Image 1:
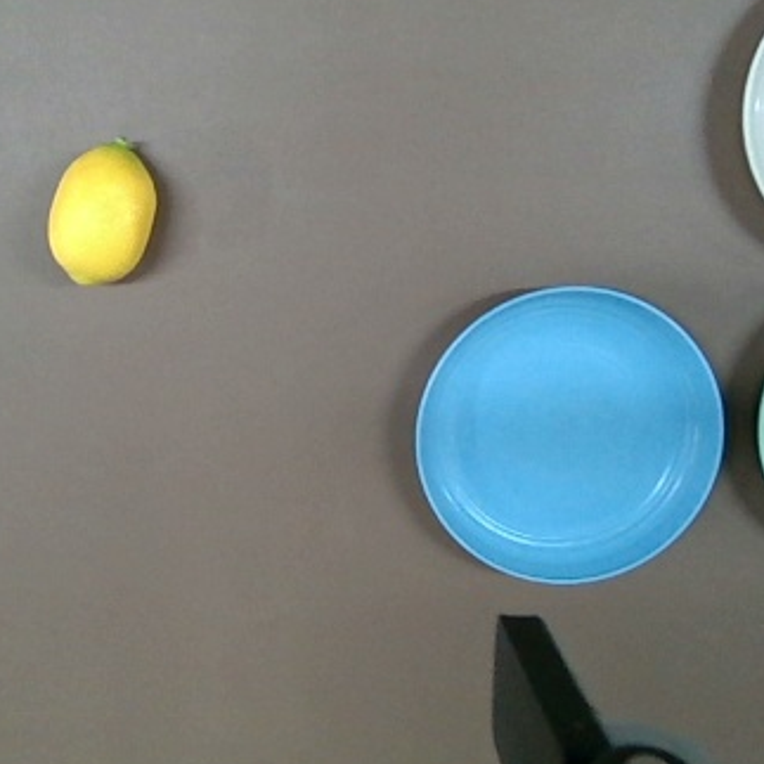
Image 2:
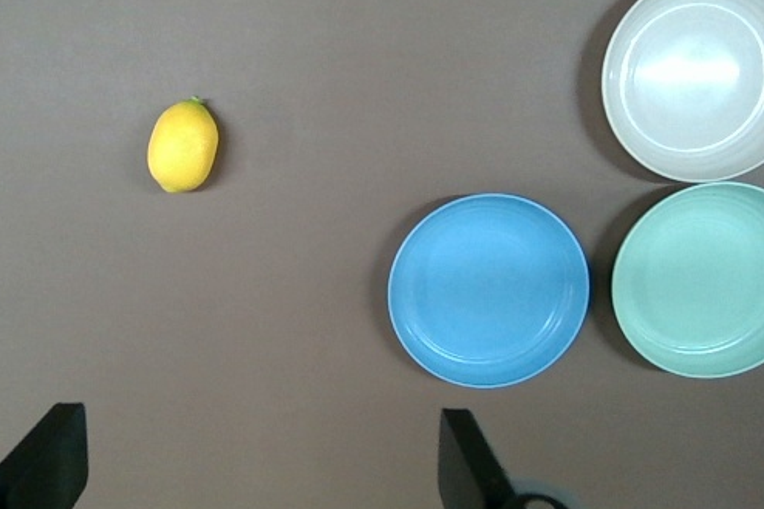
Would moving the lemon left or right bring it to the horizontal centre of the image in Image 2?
right
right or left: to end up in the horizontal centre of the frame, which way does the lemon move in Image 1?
right
